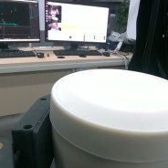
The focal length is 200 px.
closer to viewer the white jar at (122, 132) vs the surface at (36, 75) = the white jar at (122, 132)
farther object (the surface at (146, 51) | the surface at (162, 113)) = the surface at (146, 51)
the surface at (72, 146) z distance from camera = 6 centimetres
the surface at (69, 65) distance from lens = 148 centimetres
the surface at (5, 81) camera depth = 137 centimetres
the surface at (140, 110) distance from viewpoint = 7 centimetres
